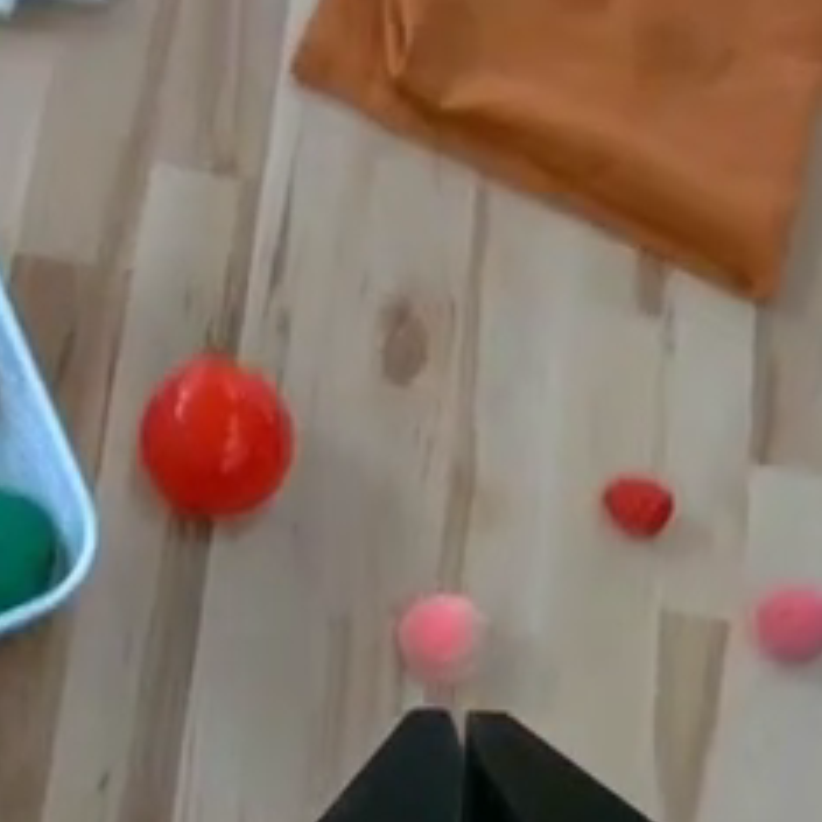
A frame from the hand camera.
Query: Before I pick it up, is the red ball seen at (215,421) wider than 0.07 m? Reply YES or NO.
Result: NO
Query: How far would I have to move to get from the red ball seen at (215,421) to the small pink ball seen at (799,613) in a straight line? I need it in metres.
Result: 0.242 m
Query: Depth estimate for the small pink ball seen at (799,613), please. I need it in metres.
Result: 0.451 m
